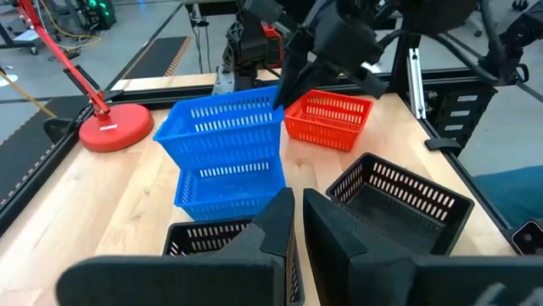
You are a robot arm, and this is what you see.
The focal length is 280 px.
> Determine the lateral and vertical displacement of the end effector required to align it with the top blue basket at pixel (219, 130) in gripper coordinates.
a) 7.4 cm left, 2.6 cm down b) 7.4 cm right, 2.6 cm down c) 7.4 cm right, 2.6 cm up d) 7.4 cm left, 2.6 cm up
a)
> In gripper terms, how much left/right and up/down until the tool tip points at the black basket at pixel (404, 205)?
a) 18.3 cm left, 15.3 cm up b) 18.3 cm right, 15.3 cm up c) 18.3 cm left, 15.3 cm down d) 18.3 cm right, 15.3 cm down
d)
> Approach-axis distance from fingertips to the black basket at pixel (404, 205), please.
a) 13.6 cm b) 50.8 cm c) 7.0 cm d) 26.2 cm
d)
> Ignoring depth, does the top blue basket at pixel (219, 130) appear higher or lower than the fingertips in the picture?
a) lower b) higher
b)
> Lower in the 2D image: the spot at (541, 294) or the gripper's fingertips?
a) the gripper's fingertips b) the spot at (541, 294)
b)
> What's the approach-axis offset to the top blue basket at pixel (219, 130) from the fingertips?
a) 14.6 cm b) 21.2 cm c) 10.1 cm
b)
